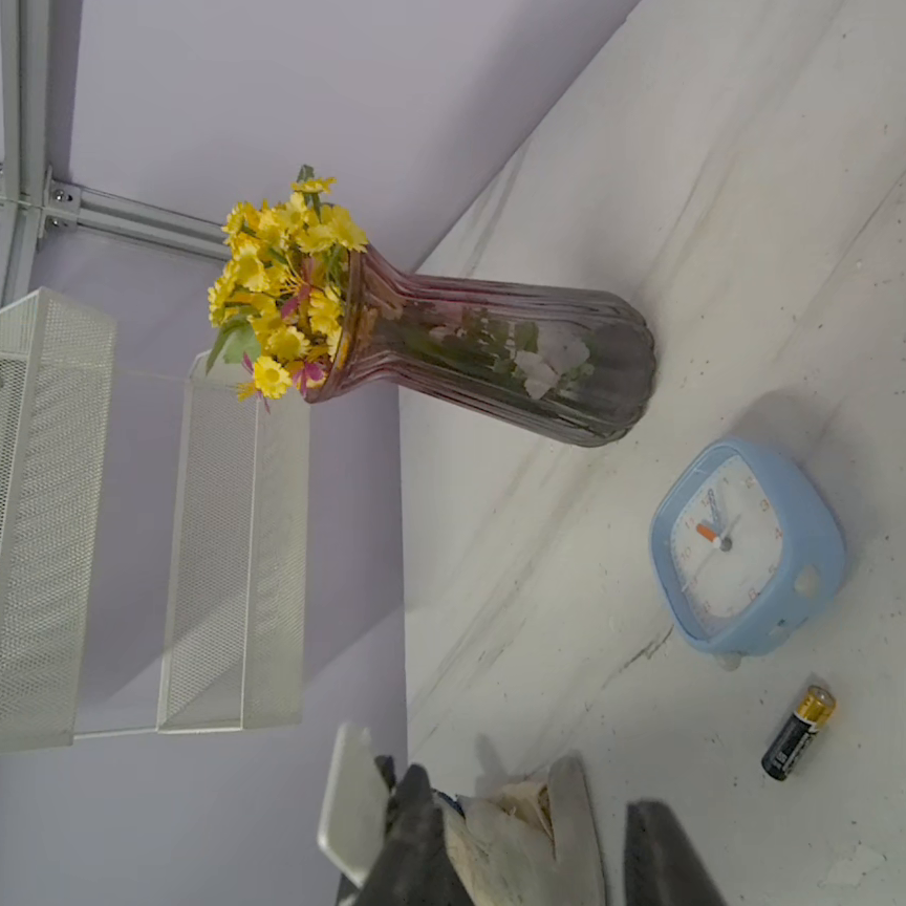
The true width of the blue clock is 9.7 cm.
From the viewpoint of this photo, the blue clock is 35.9 cm away.
